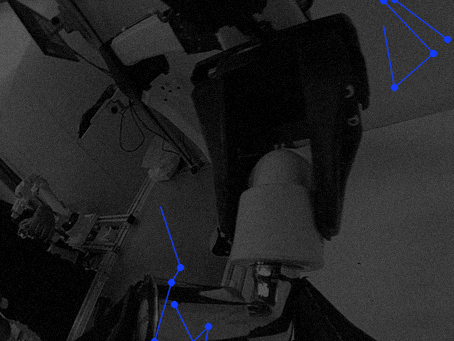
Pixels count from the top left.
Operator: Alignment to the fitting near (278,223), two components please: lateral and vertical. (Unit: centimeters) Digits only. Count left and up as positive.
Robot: (-1.7, +3.6)
